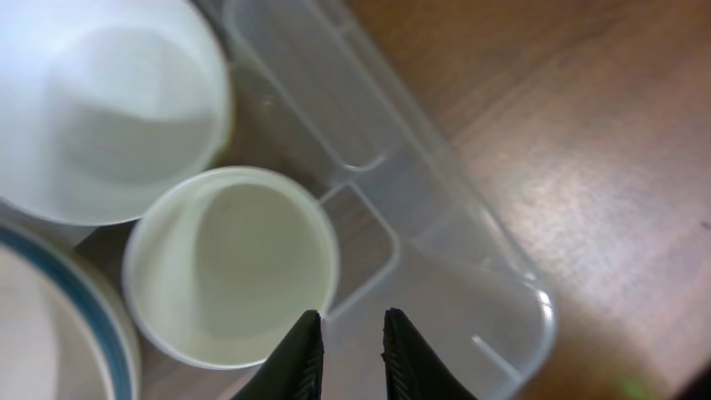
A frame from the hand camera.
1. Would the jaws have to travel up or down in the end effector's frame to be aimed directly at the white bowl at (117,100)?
Go up.
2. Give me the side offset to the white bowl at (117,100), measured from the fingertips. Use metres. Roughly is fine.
Roughly 0.13m left.
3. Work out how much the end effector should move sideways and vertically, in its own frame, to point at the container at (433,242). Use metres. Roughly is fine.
Move 0.06m right and 0.07m down.
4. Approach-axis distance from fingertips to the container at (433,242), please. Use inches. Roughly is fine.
Looks like 6in.
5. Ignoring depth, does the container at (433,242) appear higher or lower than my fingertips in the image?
The container at (433,242) is higher in the image.
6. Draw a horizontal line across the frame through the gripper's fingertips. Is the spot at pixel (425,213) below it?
No.
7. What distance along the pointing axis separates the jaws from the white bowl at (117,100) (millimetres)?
Close to 135mm.
